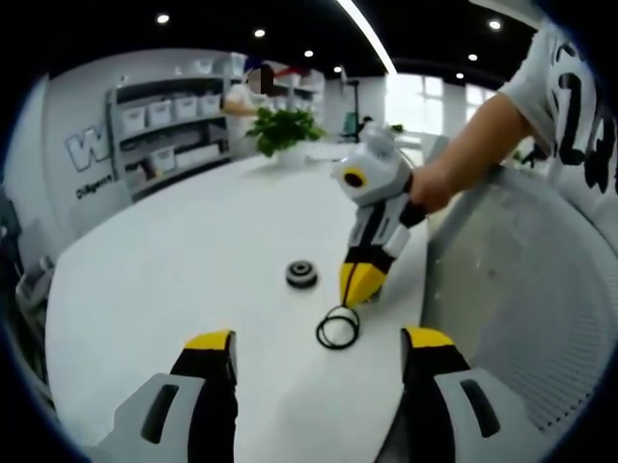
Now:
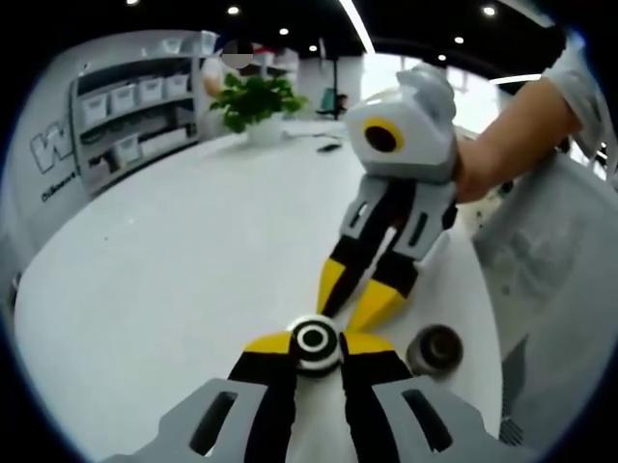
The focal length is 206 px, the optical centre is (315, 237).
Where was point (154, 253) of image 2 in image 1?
[211, 237]
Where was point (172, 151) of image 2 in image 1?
[206, 166]
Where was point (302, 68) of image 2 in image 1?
[328, 88]
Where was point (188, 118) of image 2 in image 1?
[220, 135]
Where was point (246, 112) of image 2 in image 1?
[275, 140]
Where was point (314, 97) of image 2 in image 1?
[339, 118]
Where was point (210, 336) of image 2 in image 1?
[250, 272]
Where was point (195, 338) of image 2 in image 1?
[241, 274]
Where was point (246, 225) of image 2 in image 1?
[274, 223]
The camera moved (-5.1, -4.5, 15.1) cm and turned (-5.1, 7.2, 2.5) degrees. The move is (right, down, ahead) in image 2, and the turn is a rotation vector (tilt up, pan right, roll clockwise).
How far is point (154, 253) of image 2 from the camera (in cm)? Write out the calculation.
In image 1: (211, 237)
Lens distortion: too large to triangulate
Depth ≈ 21.2 cm
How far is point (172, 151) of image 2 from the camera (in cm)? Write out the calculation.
In image 1: (206, 166)
Lens distortion: too large to triangulate
Depth ≈ 190.9 cm
